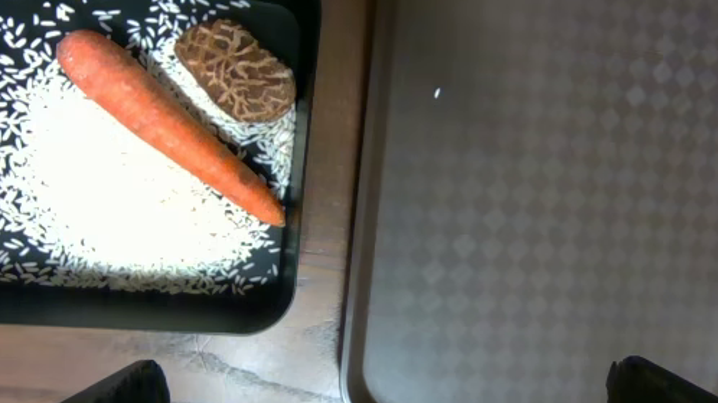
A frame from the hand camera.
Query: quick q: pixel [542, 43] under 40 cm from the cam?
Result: yes
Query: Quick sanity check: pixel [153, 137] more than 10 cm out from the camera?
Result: yes
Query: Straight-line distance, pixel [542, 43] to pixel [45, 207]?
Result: roughly 29.8 cm
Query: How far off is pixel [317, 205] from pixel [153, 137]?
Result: roughly 9.2 cm
